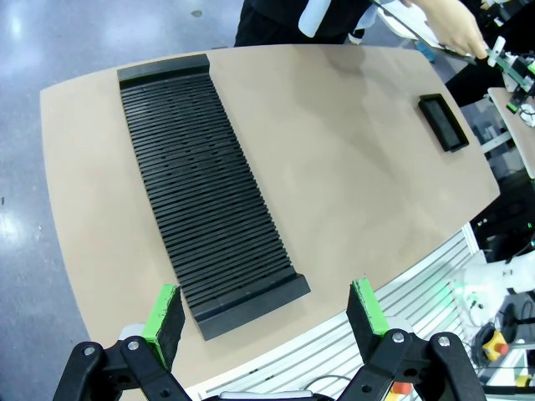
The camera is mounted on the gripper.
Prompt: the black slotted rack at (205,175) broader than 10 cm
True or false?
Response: True.

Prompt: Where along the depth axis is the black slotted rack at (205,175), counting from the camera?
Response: 0.485 m.

